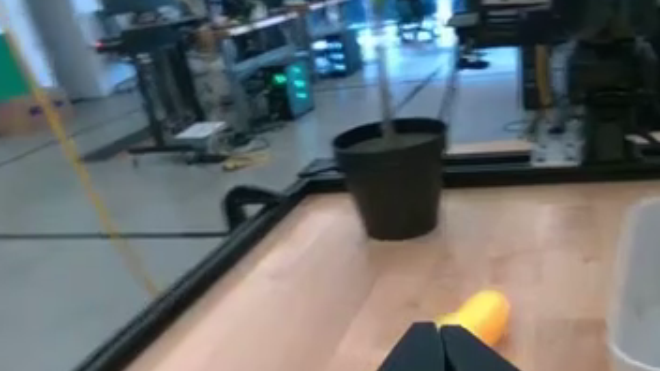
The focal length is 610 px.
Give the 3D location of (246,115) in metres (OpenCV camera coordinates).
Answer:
(-0.562, -0.472, 4.338)

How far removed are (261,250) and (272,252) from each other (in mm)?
17

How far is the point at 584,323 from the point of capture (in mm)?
402

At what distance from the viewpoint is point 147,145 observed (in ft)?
15.049

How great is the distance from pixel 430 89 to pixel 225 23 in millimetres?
1508

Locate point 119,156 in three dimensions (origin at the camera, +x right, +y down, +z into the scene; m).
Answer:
(-1.554, -0.201, 4.729)

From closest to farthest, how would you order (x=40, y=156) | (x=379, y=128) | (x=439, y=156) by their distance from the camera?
(x=439, y=156)
(x=379, y=128)
(x=40, y=156)

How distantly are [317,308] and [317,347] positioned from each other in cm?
5.9

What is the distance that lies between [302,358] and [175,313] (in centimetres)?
15.1

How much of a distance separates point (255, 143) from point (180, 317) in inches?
155.06

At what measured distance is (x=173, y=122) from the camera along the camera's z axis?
4420 millimetres

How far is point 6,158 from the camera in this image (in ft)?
18.042

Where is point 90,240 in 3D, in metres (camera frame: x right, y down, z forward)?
(-1.226, 0.295, 3.249)

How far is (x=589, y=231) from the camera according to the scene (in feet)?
1.745

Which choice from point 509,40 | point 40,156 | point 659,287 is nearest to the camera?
point 659,287

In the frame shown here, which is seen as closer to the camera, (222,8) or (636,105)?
(636,105)

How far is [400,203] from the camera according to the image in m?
0.575

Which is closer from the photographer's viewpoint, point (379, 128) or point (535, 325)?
point (535, 325)

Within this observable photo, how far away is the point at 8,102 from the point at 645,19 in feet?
21.275

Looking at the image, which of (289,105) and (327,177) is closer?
(327,177)

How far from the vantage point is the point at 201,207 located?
3432mm

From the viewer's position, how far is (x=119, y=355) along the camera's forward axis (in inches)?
18.47

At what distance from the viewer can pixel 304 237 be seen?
64.9 centimetres
